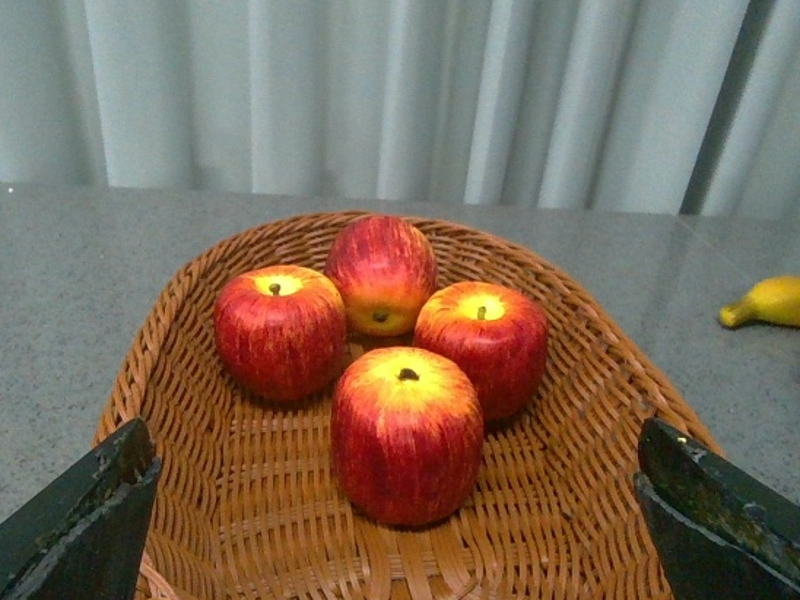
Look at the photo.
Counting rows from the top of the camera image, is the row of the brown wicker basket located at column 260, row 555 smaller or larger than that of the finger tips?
larger
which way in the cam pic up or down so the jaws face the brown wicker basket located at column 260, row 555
down
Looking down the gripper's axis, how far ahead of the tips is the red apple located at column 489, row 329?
15.9cm
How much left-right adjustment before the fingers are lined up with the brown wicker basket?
3.8cm left
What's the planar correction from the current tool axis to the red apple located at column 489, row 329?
6.7cm right / 8.1cm down
